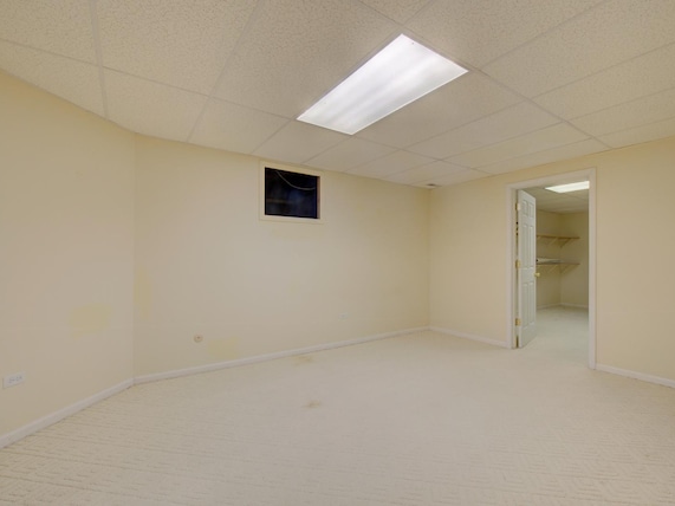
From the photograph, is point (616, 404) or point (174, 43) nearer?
point (174, 43)

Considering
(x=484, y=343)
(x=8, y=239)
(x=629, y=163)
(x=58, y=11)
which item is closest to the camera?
(x=58, y=11)

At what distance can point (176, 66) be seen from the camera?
186 cm

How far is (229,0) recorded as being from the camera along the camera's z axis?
1395 mm

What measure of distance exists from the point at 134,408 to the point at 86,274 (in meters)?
1.15

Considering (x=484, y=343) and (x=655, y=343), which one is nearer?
(x=655, y=343)

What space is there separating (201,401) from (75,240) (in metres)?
1.66

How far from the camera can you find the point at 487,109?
7.70 ft

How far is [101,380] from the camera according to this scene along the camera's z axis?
8.65 feet

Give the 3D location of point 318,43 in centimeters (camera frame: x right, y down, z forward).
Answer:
(-10, -114, 166)

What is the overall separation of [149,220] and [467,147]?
3.29 metres

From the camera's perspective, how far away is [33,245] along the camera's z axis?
2.16 metres

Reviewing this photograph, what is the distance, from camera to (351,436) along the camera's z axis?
2096mm

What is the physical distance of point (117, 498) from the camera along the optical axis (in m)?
1.57

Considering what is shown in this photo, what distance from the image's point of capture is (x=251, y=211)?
3.55m

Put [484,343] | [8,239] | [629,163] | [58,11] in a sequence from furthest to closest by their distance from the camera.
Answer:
[484,343] → [629,163] → [8,239] → [58,11]

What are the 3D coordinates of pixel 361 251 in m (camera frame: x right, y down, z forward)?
(0.35, -0.03, 4.47)

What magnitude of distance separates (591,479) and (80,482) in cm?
282

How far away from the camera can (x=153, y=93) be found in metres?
2.19

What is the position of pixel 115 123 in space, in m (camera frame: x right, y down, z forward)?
(-1.96, -1.15, 2.71)

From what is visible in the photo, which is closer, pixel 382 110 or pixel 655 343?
pixel 382 110

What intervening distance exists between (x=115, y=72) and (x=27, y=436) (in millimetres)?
2497

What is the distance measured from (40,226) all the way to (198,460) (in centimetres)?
197
